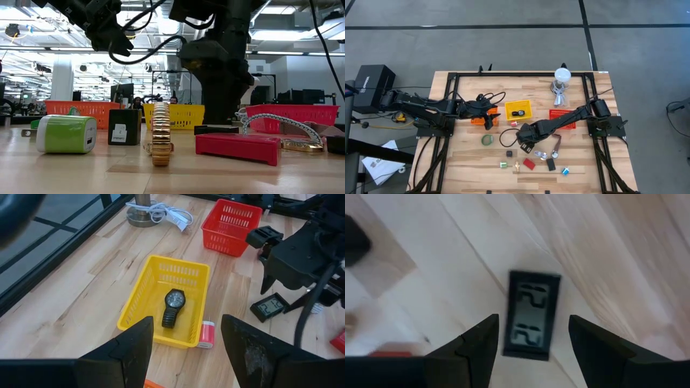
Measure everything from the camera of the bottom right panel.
real length of the small black digital display at pixel 531,320 = 0.062 m
the small black digital display at pixel 531,320 grasp width = 0.033 m
sensor-to-small black digital display at pixel 531,320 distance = 0.122 m
